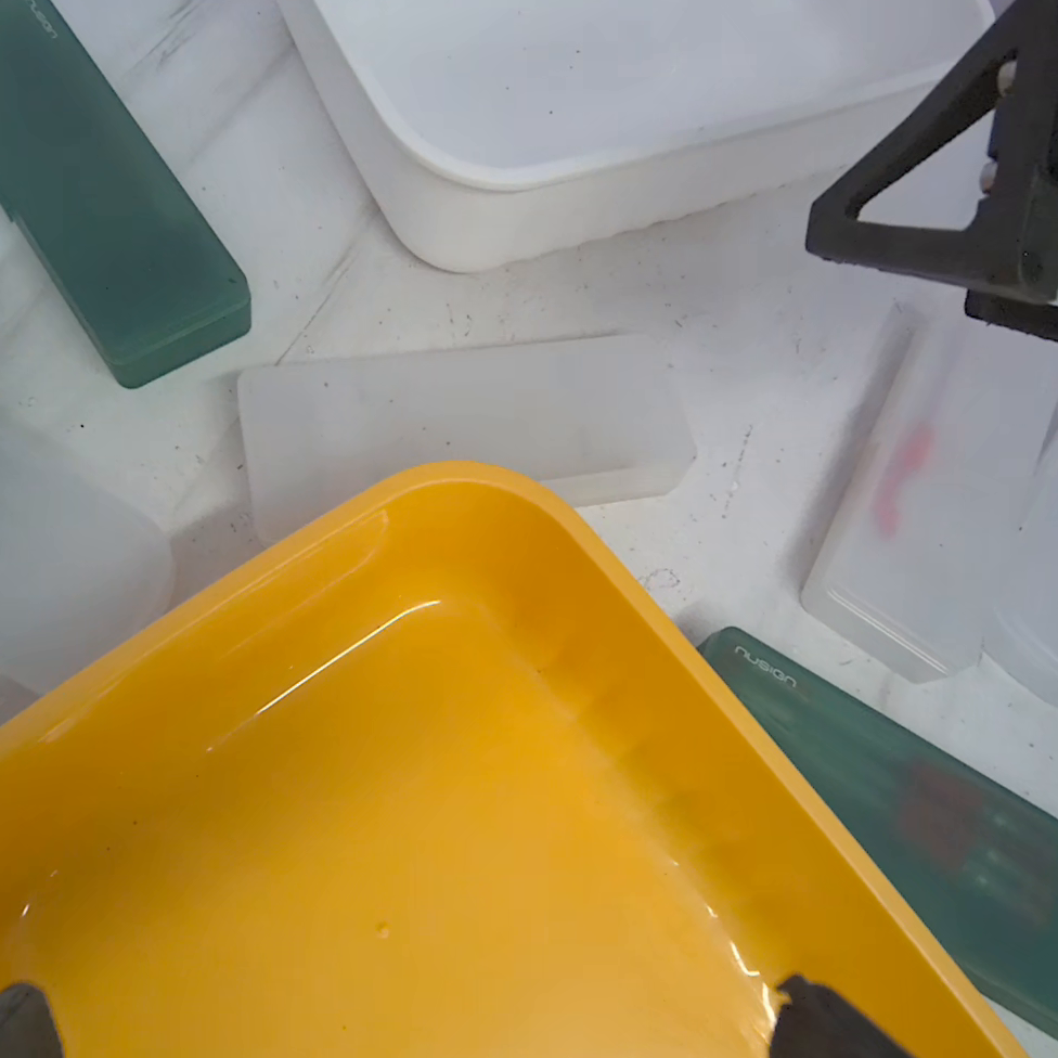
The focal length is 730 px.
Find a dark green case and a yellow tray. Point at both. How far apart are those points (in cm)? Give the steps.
Dark green case: pixel (137, 259), depth ≈ 31.6 cm
Yellow tray: pixel (404, 869), depth ≈ 26.8 cm
Offset in the image plane ≈ 26.0 cm
Depth offset = 31.6 - 26.8 = 4.8 cm
Total distance = √(offset in the image plane² + depth offset²) = √(26.0² + 4.8²) = 26.4 cm
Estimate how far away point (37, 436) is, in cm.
31.0
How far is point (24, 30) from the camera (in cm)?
34.5
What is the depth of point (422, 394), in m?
0.312
